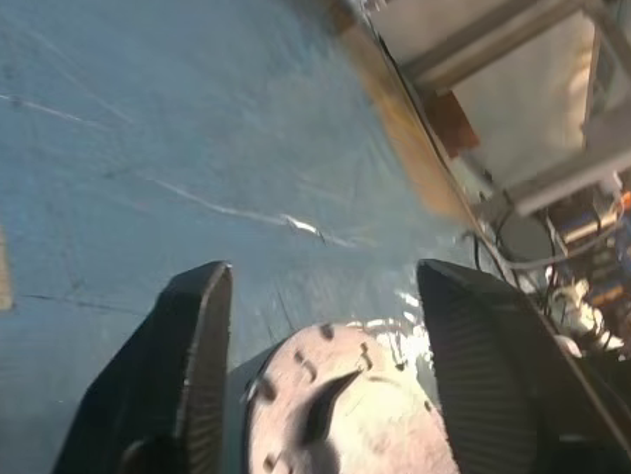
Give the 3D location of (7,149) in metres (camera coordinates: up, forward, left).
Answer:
(0.025, 0.150, 0.087)

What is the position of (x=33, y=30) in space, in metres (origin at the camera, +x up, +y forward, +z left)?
(0.073, 0.187, 0.099)

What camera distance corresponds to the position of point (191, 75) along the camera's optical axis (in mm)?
282

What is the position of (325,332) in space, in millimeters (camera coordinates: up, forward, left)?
(-29, 171, -3)

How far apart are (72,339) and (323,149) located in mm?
299

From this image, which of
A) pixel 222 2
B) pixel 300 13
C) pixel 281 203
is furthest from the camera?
pixel 300 13

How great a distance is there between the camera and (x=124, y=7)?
25.4 centimetres

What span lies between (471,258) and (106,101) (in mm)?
638

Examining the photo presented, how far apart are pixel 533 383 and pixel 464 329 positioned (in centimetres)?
2.1

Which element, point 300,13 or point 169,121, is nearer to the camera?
point 169,121

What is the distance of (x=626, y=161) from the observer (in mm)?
874

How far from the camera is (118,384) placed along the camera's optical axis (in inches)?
2.66

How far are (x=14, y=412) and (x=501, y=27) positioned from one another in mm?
1048

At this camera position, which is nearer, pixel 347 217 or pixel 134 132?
pixel 134 132

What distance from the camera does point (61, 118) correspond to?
0.177 meters

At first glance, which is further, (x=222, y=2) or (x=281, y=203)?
(x=222, y=2)

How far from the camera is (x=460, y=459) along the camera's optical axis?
93 mm

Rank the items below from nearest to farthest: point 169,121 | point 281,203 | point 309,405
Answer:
point 309,405 → point 169,121 → point 281,203

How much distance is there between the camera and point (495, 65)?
3.506ft

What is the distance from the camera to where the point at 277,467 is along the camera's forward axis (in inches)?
4.87

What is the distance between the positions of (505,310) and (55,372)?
0.343ft

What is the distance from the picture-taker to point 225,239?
0.233 meters

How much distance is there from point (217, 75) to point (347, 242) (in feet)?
0.433
